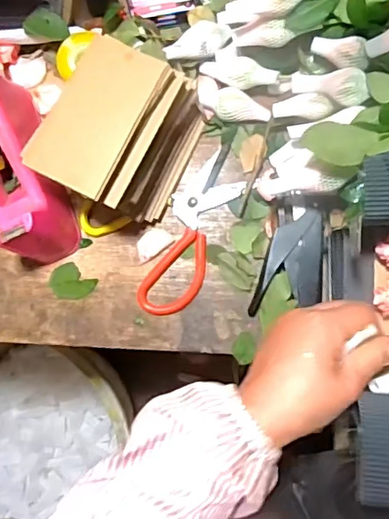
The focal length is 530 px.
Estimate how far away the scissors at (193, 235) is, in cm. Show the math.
Edges: (230, 145), (152, 315)
Physical span across the line of sight ≈ 19.9 cm
Span in the image = √((230 − 152)² + (315 − 145)²) = 187 px
Depth = focal length × physical span / span in the image = 530 × 19.9 / 187 = 56.4 cm
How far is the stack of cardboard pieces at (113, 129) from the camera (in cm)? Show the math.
Edges: (153, 56), (83, 197)
Physical span across the line of sight ≈ 15.6 cm
Span in the image = √((153 − 83)² + (197 − 56)²) = 157 px
Depth = focal length × physical span / span in the image = 530 × 15.6 / 157 = 52.7 cm
